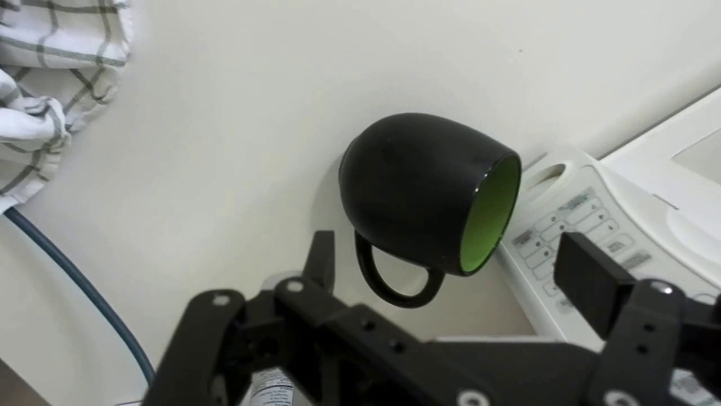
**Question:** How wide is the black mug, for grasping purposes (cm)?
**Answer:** ~11.8 cm

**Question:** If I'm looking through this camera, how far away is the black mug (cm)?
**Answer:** ~24.4 cm

